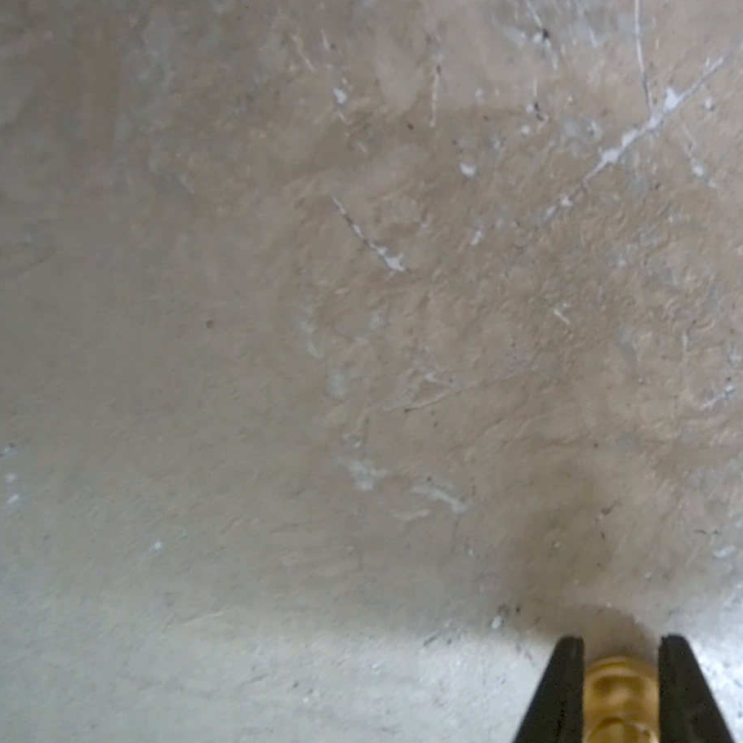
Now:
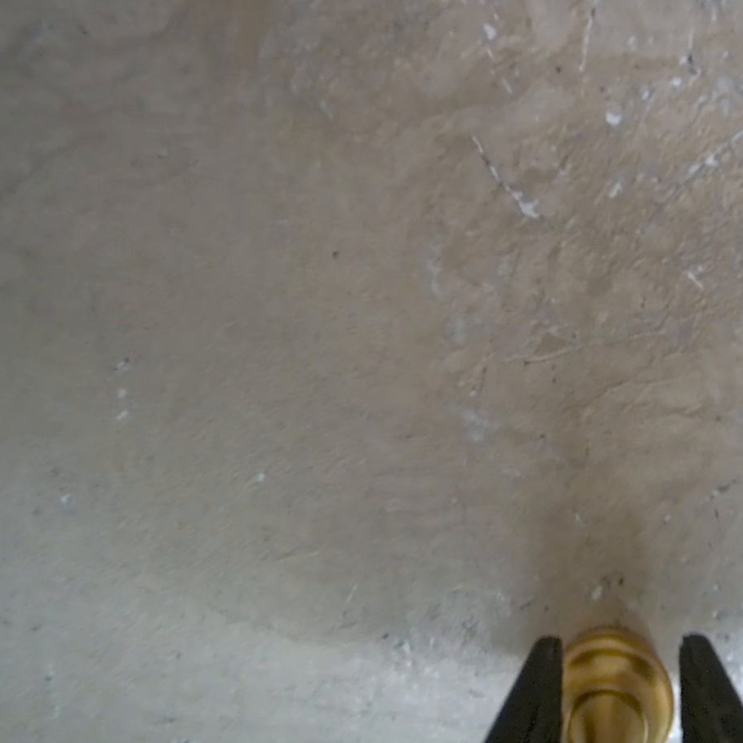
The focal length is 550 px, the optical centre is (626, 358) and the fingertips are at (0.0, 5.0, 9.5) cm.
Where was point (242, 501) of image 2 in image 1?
[141, 570]
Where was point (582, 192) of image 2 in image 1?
[445, 242]
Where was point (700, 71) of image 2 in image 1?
[547, 117]
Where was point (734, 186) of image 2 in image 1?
[590, 224]
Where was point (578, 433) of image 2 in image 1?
[463, 472]
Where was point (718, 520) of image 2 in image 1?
[605, 541]
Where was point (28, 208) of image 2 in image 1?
out of view
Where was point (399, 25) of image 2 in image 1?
[250, 97]
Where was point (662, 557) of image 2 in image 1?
[555, 582]
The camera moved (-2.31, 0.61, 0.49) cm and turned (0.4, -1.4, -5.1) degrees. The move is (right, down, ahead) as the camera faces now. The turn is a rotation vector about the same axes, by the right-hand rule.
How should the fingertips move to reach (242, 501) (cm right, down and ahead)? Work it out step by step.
Same point in image 1: (141, 570)
Lens distortion: small
With the camera's turn undone = (141, 570) rotated by (-0.4, 1.4, 5.1) degrees = (147, 527)
Shift in x = 147 - 242 = -95 px
Pixels from centre = 147 - 626 = -479 px
Depth = (focal length * move right - pixels from centre * move ahead) / shift = (550 * (-2.31) - (-479) * 0.49) / (-95) = (-1270.5 - (-234.71)) / (-95) = -1035.79 / (-95) = 10.9 cm
Right of the camera = (x - centre x) * depth / focal length = (242 - 626) * 10.9 / 550 = -7.6 cm
Down from the camera = (y - centre y) * depth / focal length = (501 - 358) * 10.9 / 550 = 2.8 cm
From the fingertips = (right, down, depth) - fingertips = (-7.6, 2.8, 10.9) - (0.0, 5.0, 9.5) = (-7.6, -2.2, 1.4) cm
Would closing now pinch that exact spot? no
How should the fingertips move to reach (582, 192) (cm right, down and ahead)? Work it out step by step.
Same point in image 1: (445, 242)
Lens distortion: small
With the camera's turn undone = (445, 242) rotated by (-0.4, 1.4, 5.1) degrees = (471, 232)
Shift in x = 471 - 582 = -111 px
Pixels from centre = 471 - 626 = -155 px
Depth = (focal length * move right - pixels from centre * move ahead) / shift = (550 * (-2.31) - (-155) * 0.49) / (-111) = (-1270.5 - (-75.95)) / (-111) = -1194.55 / (-111) = 10.8 cm
Right of the camera: about -0.9 cm
Down from the camera: about -3.0 cm
From the fingertips = (right, down, depth) - fingertips = (-0.9, -3.0, 10.8) - (0.0, 5.0, 9.5) = (-0.9, -8.0, 1.3) cm
Would closing now pinch that exact spot? no
